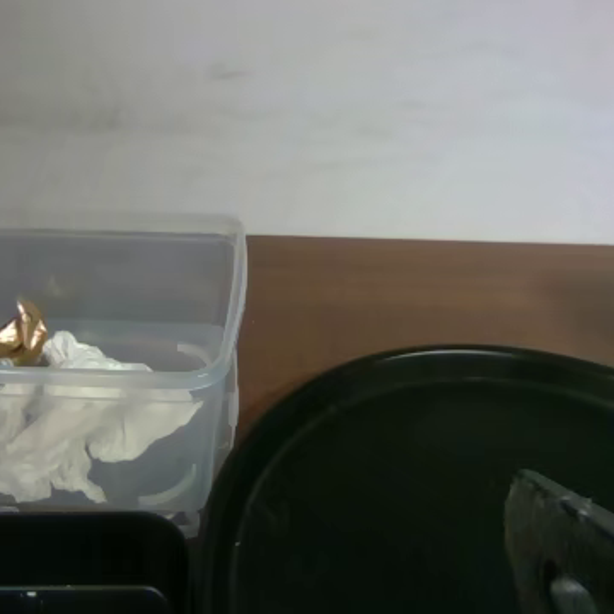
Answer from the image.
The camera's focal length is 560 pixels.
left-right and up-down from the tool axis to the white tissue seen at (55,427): Left by 102 mm, down by 121 mm.
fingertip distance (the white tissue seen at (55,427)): 236 mm.
